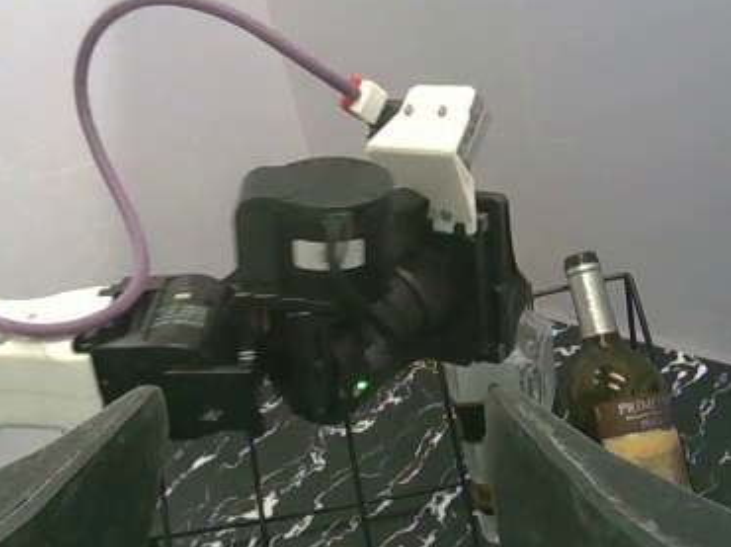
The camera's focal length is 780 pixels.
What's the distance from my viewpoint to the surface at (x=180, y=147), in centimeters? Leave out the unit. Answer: 99.0
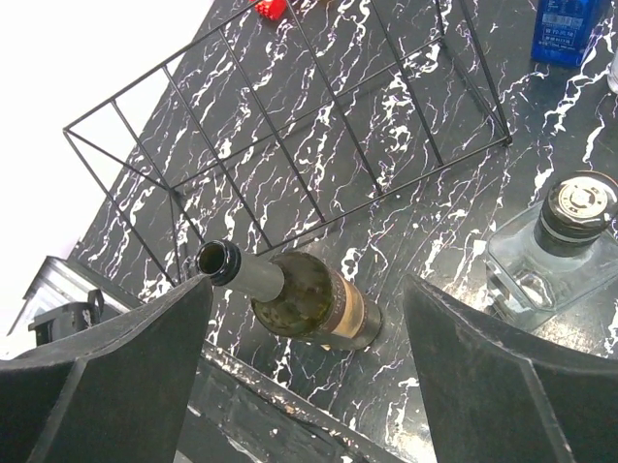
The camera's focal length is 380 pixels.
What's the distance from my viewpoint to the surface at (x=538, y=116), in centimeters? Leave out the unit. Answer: 47.0
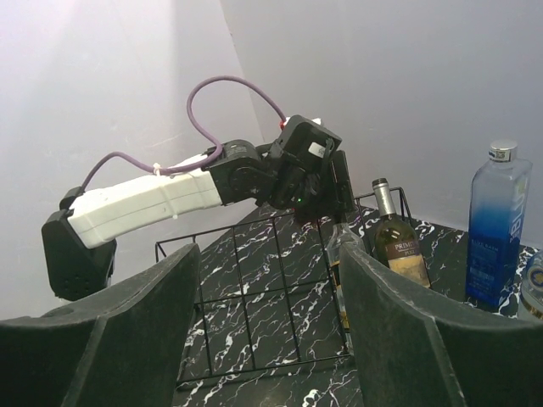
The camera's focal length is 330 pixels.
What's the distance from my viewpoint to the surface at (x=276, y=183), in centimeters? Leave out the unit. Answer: 41.9
